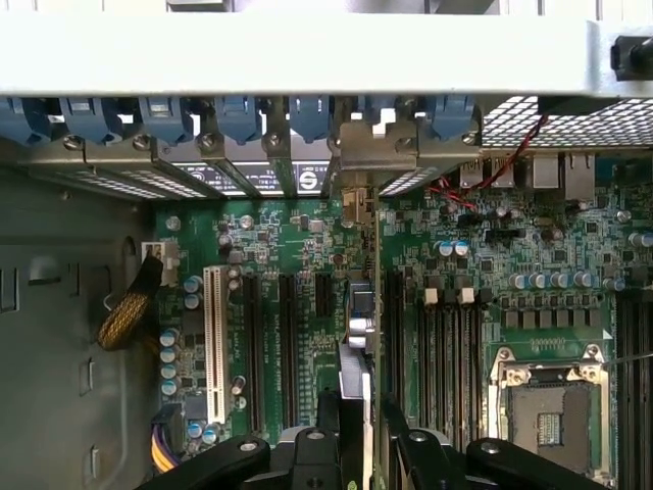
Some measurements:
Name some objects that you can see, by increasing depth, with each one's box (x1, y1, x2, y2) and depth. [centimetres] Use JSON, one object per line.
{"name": "blue plastic clip", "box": [0, 98, 52, 147], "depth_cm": 10.7}
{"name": "blue plastic clip", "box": [60, 98, 123, 145], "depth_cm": 10.8}
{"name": "blue plastic clip", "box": [139, 97, 194, 146], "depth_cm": 11.0}
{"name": "blue plastic clip", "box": [215, 96, 262, 145], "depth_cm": 11.0}
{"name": "blue plastic clip", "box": [289, 96, 332, 144], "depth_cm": 11.2}
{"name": "blue plastic clip", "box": [426, 95, 474, 141], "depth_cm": 11.4}
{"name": "blue plastic clip", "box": [358, 96, 396, 126], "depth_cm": 12.1}
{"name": "yellow wire", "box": [152, 436, 175, 472], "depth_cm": 19.6}
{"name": "white PCI slot", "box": [203, 266, 231, 424], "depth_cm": 21.9}
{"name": "black memory slot", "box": [243, 274, 264, 432], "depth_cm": 23.0}
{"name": "black memory slot", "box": [279, 275, 299, 428], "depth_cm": 23.2}
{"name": "black memory slot", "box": [383, 271, 404, 407], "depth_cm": 23.4}
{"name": "black memory slot", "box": [430, 309, 449, 432], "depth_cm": 23.6}
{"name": "black memory slot", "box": [416, 301, 433, 428], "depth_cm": 23.7}
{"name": "black memory slot", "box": [466, 306, 483, 442], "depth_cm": 23.7}
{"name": "black memory slot", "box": [450, 308, 466, 448], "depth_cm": 23.7}
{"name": "green motherboard", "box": [156, 185, 652, 486], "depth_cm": 24.0}

